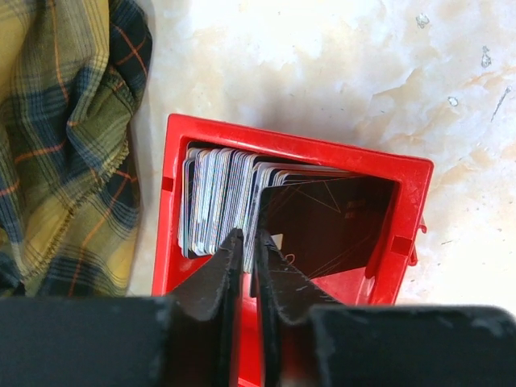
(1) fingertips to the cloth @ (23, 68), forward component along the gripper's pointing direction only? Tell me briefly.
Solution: Roughly 105 mm ahead of the tips.
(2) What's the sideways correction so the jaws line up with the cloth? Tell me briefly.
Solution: 133 mm left, approximately.
